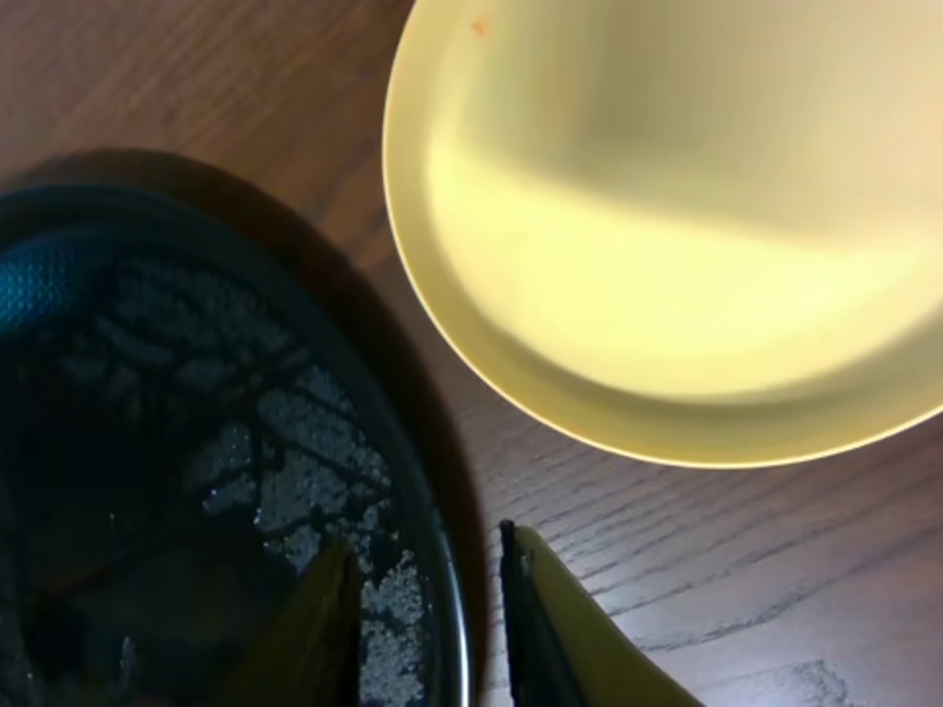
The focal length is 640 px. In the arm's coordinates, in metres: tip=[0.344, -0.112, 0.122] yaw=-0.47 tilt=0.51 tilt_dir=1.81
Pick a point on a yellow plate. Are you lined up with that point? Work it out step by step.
Yellow plate: pixel (720, 222)
Where the gripper would land: (549, 433)
Offset right in the picture ~ 0.051 m
Offset up in the picture ~ 0.070 m
Picture right, in the arm's axes = (cos(yaw), sin(yaw)) = (cos(-0.47), sin(-0.47)) = (0.892, -0.453)
Picture up, in the arm's axes = (-sin(yaw), cos(yaw)) = (0.453, 0.892)
Move = offset right * picture right + offset up * picture up = 0.051 * (0.892, -0.453) + 0.070 * (0.453, 0.892) = (0.077, 0.039) m
Target = tip + move = (0.344, -0.112) + (0.077, 0.039) = (0.421, -0.073) m
Distance to move = sqrt(0.077**2 + 0.039**2) = 0.086 m
Lined up (within 0.02 m)? 0.086 >= 0.02, so no
